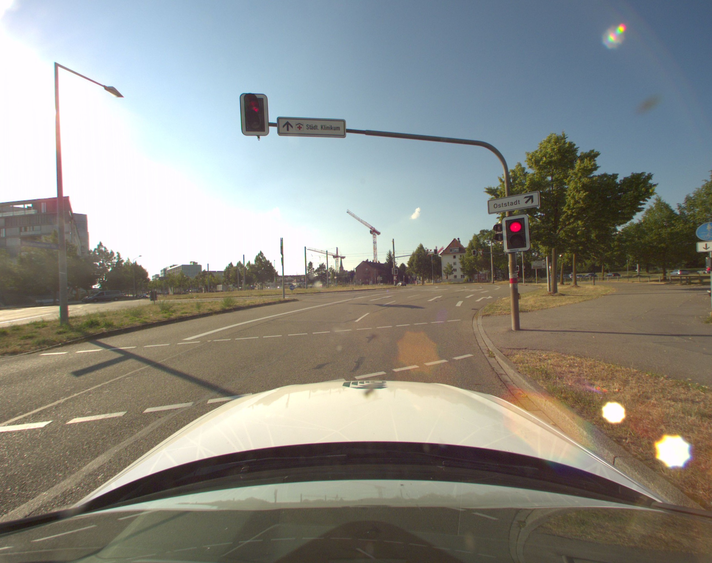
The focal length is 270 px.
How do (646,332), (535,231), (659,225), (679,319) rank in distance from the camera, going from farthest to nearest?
(659,225), (535,231), (679,319), (646,332)

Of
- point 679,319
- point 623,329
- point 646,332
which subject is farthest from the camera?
point 679,319

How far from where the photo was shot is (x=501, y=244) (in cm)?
6085

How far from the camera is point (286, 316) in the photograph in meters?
12.1

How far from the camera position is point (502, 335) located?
698cm

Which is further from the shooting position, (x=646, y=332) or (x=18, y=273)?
(x=18, y=273)

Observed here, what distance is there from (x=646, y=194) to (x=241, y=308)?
2134cm

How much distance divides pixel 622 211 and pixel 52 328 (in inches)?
960

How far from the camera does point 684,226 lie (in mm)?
18848

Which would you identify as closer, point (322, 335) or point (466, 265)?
point (322, 335)

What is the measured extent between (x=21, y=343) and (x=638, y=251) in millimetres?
45220

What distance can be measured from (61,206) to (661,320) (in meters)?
19.6

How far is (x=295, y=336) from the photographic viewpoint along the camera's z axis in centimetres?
747

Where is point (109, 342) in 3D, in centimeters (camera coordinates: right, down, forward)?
(-694, 171, 734)

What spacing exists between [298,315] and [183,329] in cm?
462

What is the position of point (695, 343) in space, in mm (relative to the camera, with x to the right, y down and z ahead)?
(6340, 1187, 5055)

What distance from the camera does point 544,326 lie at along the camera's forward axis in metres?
7.66

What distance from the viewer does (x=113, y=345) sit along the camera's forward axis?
23.0 ft

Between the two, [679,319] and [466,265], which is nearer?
[679,319]

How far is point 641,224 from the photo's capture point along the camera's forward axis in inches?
1137

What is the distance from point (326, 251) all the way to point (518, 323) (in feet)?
183

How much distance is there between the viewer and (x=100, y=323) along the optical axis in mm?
9486

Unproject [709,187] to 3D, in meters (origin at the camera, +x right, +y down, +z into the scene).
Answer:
(24.39, -6.36, 18.66)
